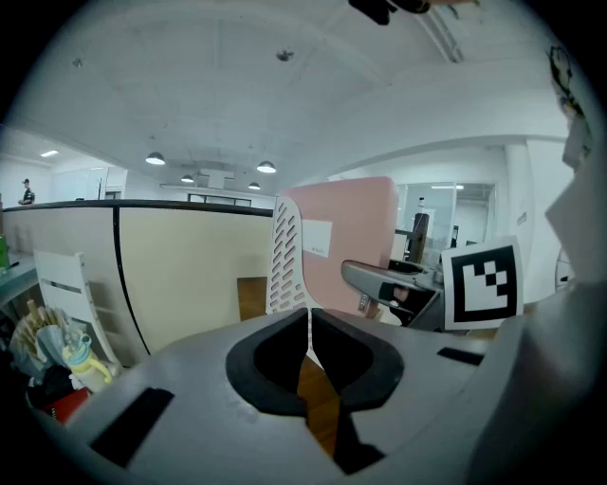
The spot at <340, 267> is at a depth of 0.19 metres.
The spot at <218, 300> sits 0.51 metres from the camera.
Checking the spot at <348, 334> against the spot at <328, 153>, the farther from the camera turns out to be the spot at <328, 153>.
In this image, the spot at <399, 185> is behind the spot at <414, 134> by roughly 1.93 metres.
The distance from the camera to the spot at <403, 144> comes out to 1.57 metres.
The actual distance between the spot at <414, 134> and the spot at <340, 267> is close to 2.42 metres.
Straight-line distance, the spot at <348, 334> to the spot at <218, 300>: 0.61 metres.
